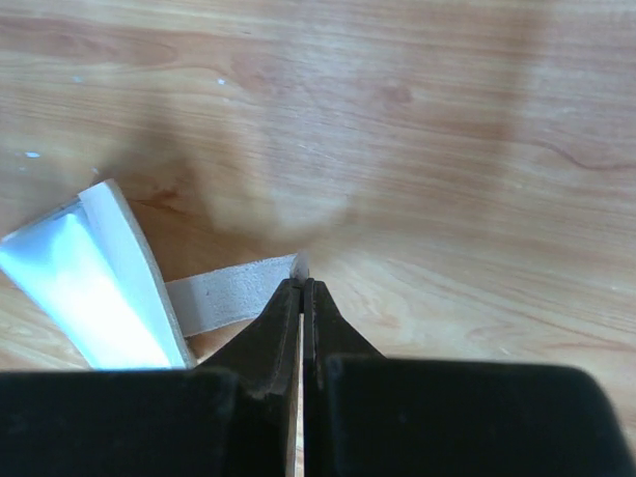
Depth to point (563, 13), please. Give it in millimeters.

119 millimeters

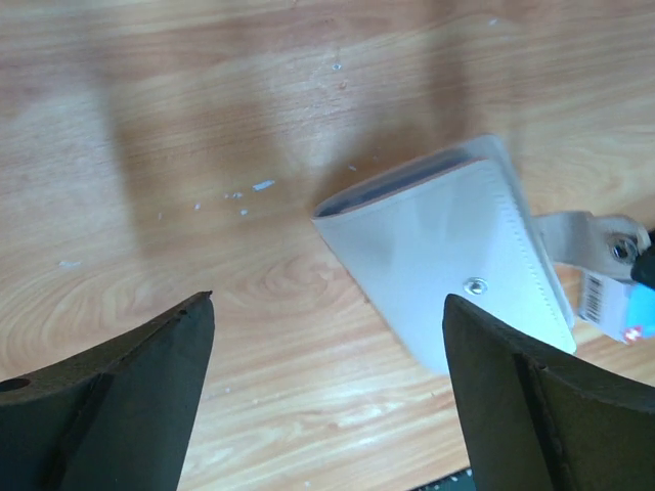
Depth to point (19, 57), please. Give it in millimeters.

141 millimeters

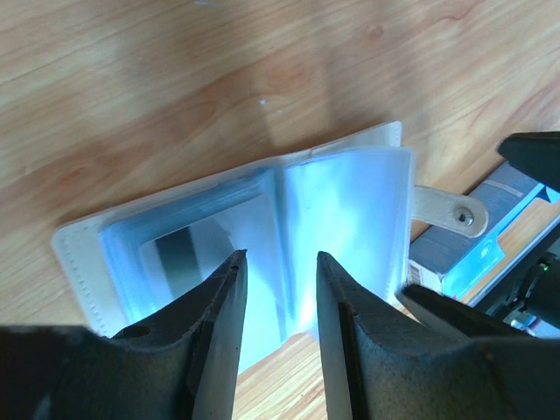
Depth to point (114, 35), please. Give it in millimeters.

112 millimeters

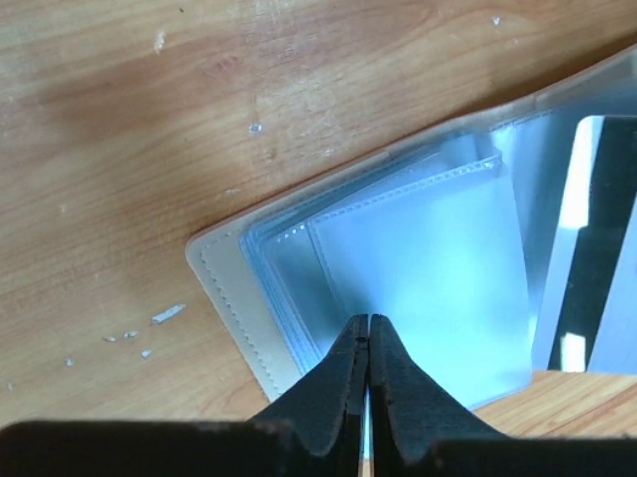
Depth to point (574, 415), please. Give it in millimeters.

236 millimeters

